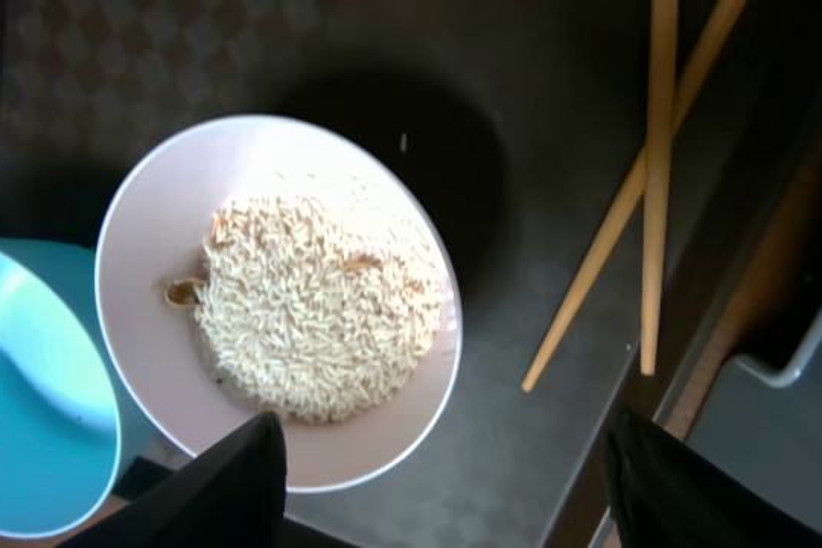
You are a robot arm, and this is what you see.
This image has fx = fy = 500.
distance, fingertips to the rice ... 10 centimeters
the white bowl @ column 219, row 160 L-R distance from jaws ... left 7 centimeters
range to the white bowl ... 16 centimeters
